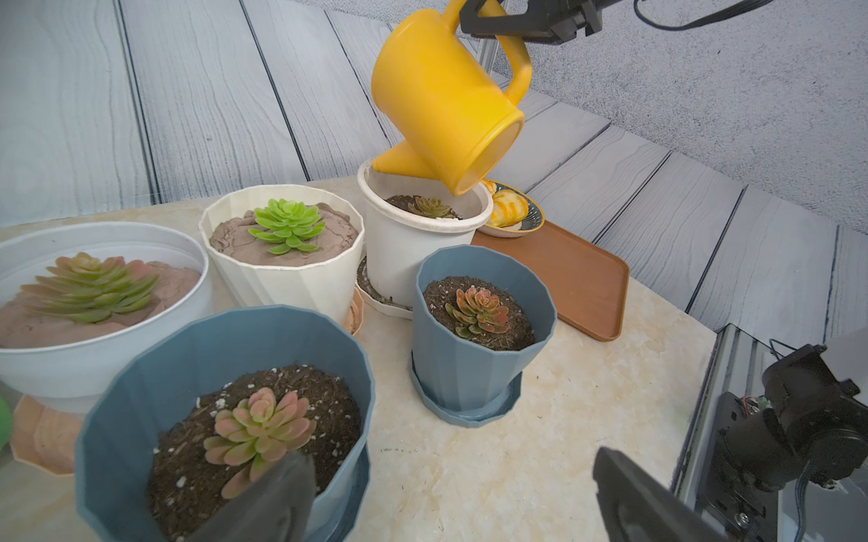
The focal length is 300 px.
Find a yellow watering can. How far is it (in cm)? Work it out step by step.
Position in the image: (459, 119)
Endpoints: (373, 70), (523, 117)
Apparent size = sqrt((523 - 373)^2 + (117 - 70)^2) = 157 px
True size ≈ 13.6 cm
Distance = focal length * true size / apparent size = 300 * 13.6 / 157 = 26.0 cm
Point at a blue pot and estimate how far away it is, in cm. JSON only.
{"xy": [242, 341], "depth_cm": 21.0}
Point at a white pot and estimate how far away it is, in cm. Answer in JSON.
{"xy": [405, 238], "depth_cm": 33.4}
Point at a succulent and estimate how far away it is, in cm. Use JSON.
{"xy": [263, 430], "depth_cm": 18.9}
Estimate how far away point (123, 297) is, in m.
0.207
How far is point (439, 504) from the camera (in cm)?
26.6
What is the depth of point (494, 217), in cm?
58.6
